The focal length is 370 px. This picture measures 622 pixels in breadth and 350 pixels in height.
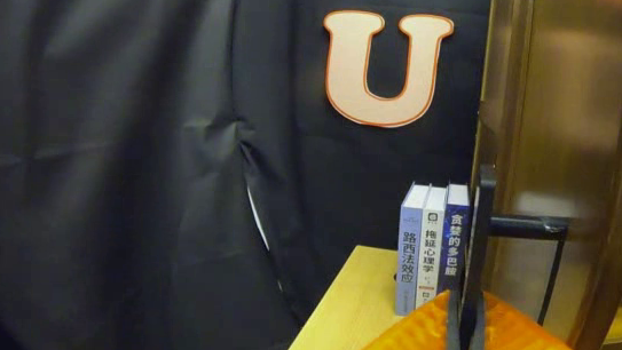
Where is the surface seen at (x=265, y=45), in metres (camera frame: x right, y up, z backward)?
(-0.149, 0.389, -0.963)

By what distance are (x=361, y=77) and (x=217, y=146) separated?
17.02 inches

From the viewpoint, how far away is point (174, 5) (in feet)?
2.459

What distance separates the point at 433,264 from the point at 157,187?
642mm

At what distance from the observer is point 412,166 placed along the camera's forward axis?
2.986 feet

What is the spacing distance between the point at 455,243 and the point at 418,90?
0.456 metres

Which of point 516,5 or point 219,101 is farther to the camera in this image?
point 219,101

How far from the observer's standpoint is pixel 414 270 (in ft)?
1.998

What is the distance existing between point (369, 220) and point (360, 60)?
49.4 cm

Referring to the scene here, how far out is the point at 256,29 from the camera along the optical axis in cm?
94.8

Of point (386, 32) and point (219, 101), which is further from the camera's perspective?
point (219, 101)

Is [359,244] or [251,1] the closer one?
[251,1]

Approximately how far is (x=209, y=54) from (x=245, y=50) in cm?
12.0

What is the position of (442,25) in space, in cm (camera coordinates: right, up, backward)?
(29.4, 40.4, -75.9)

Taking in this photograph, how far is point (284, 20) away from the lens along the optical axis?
0.944 metres

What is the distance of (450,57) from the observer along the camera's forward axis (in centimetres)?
77.7

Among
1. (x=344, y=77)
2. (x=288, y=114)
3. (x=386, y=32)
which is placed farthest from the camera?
(x=288, y=114)

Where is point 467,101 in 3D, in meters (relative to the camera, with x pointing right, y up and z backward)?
(0.369, 0.199, -0.792)

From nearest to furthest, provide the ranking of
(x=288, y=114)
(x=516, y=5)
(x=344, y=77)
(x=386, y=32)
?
(x=516, y=5) → (x=386, y=32) → (x=344, y=77) → (x=288, y=114)

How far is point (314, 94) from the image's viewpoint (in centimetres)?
97.0

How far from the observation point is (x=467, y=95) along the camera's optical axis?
788mm

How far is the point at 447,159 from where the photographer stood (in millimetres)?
863

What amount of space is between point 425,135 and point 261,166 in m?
0.477
